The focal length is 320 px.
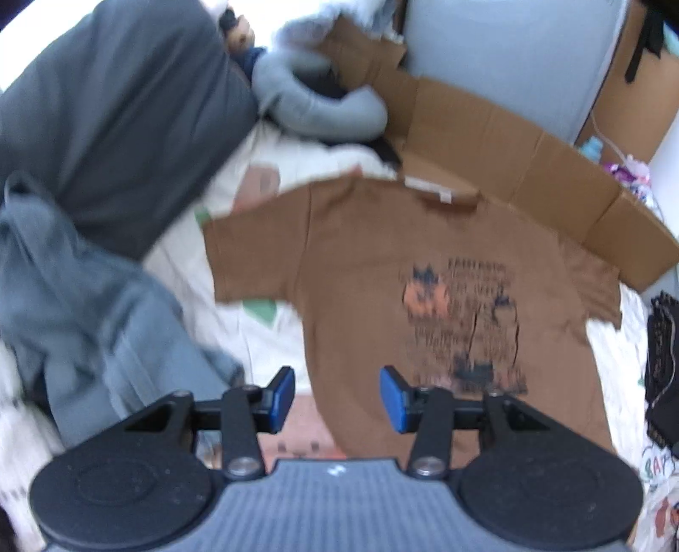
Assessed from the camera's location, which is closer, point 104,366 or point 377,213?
point 104,366

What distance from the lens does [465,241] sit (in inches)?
20.73

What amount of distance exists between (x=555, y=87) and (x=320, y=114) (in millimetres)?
492

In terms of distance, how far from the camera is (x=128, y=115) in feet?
1.082

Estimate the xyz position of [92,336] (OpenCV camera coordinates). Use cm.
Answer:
(-30.7, 5.2, 30.9)

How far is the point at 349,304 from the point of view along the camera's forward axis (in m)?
0.445

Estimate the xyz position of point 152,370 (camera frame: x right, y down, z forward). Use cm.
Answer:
(-21.4, 8.8, 31.9)

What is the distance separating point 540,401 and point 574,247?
38.5 cm

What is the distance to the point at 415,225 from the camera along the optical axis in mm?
537

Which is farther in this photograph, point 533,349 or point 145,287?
point 533,349

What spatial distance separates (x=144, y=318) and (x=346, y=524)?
379mm

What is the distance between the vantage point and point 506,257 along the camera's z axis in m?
0.513

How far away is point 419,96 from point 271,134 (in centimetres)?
34.2

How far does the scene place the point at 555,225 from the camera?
58.7cm

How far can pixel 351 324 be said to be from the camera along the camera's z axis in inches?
16.88

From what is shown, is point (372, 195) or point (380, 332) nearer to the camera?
point (380, 332)

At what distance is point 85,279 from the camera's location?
300 mm
